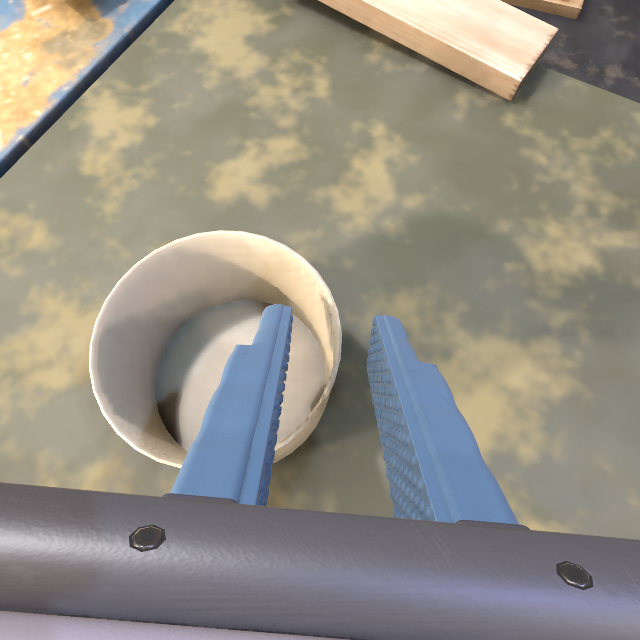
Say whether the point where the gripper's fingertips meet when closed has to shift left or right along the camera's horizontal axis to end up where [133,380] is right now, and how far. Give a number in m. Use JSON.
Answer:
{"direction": "left", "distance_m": 0.089}

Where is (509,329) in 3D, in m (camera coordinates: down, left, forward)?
(0.005, -0.098, 0.263)

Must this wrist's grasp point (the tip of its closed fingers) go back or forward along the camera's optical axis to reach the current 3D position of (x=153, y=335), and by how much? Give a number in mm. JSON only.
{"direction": "forward", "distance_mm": 39}

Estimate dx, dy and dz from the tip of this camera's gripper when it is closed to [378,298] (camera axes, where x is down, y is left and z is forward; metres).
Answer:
(-0.019, -0.027, 0.063)

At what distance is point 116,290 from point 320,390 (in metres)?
0.10

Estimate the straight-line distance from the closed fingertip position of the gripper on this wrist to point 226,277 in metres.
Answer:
0.07

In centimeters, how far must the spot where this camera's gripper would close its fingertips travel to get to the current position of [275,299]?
6.4

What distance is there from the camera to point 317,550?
69 millimetres

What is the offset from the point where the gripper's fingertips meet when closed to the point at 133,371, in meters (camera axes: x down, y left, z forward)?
(0.016, 0.090, 0.024)

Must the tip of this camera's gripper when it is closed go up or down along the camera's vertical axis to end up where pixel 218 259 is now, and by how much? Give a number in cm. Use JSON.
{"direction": "up", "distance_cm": 3.5}

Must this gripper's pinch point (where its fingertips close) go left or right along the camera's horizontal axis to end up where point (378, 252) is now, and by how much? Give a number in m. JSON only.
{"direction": "right", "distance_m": 0.028}

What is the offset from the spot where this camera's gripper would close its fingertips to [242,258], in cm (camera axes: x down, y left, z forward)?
(-3.6, 4.0, 2.6)

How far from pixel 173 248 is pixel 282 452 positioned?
0.323 feet

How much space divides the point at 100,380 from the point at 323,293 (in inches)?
3.74

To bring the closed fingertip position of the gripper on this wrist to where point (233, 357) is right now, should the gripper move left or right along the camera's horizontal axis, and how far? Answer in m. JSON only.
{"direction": "left", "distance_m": 0.030}

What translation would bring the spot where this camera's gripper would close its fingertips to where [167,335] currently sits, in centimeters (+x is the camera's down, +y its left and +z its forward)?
(0.1, 8.2, 5.0)

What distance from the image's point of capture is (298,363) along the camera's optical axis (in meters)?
0.26

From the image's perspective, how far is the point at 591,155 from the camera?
0.991 ft

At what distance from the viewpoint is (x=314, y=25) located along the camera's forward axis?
1.140 feet

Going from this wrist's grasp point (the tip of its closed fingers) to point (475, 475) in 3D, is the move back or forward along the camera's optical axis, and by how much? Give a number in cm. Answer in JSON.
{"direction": "back", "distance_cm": 10.1}
